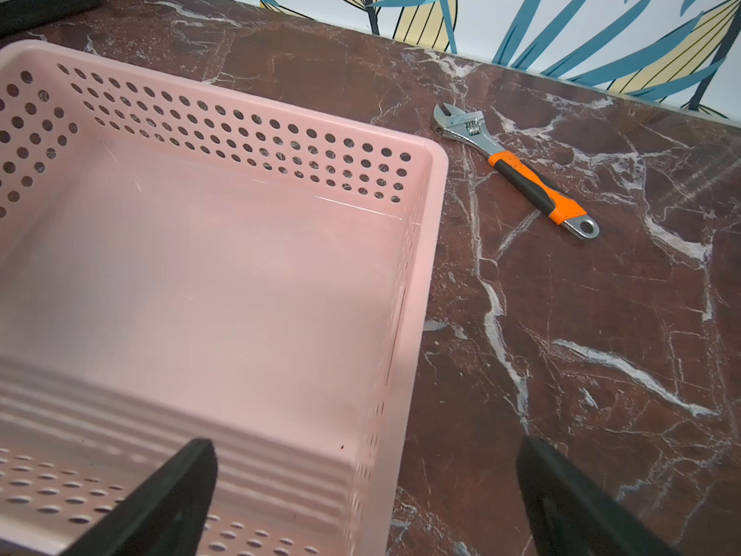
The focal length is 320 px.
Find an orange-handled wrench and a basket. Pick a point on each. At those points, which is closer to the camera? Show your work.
Orange-handled wrench: at (457, 124), depth ~ 34.4 cm
Basket: at (174, 260), depth ~ 26.8 cm
Comparison: 26.8 < 34.4
Closer: basket
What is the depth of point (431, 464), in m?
0.22
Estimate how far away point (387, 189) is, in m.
0.28
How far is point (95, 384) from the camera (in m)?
0.23
